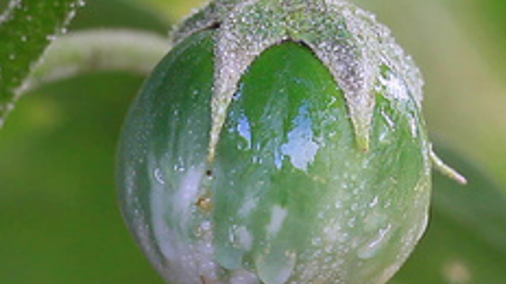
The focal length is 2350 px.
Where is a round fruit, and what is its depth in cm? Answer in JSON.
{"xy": [271, 184], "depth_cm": 27.3}
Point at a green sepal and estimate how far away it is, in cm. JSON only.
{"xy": [304, 27], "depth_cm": 28.1}
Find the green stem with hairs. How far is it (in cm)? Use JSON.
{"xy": [99, 55], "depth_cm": 32.0}
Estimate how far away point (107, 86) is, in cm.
36.9
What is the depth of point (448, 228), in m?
0.366
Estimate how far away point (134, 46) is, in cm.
32.8
